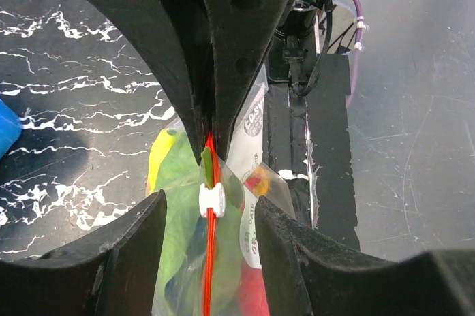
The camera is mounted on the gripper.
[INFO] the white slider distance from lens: 5 inches
